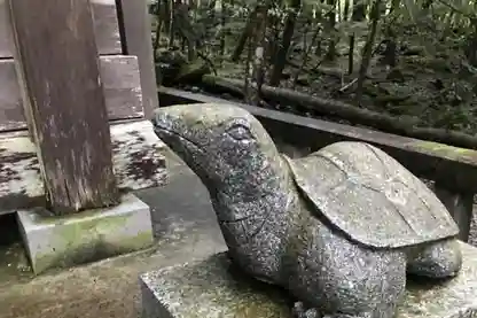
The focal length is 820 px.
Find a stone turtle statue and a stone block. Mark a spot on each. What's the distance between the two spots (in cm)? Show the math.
Stone turtle statue: at (315, 216), depth ~ 147.2 cm
Stone block: at (85, 234), depth ~ 210.7 cm
Difference across the image ~ 57.0 cm
Depth difference = 210.7 - 147.2 = 63.5 cm
Distance = sqrt(difference across the image**2 + depth difference**2) = sqrt(57.0**2 + 63.5**2) = 85.3 cm
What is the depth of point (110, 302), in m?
1.894
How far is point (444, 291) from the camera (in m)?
1.637
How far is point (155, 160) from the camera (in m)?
2.281
